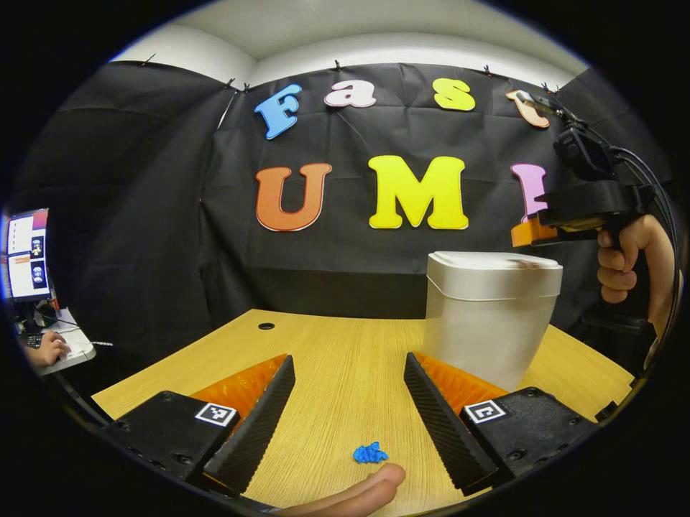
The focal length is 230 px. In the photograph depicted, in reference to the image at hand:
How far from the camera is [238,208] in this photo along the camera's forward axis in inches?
32.18

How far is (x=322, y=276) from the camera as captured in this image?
77.6cm

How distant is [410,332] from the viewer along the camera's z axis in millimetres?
614

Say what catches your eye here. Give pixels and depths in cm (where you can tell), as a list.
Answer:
- rounded flat lid (494,261)
- pale wood-grain counter (341,359): 46.8 cm
- white plastic desktop garbage bin (489,317): 23.5 cm
- lit monitor (29,255)

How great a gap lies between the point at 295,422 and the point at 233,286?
70.3 centimetres

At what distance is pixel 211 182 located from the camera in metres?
0.826

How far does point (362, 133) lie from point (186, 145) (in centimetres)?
76.9

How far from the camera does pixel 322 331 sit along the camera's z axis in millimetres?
634

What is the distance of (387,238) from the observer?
0.753m

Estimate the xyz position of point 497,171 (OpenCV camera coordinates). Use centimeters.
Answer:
(60.3, -40.1, 71.4)

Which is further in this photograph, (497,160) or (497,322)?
(497,160)

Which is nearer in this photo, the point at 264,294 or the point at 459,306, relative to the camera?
the point at 459,306

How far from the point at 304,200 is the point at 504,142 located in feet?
2.930

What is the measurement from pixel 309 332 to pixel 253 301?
0.336 m

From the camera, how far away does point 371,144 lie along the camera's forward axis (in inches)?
29.57

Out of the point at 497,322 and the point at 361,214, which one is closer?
the point at 497,322

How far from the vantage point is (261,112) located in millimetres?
801

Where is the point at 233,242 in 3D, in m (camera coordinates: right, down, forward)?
(-0.430, -0.073, 0.815)
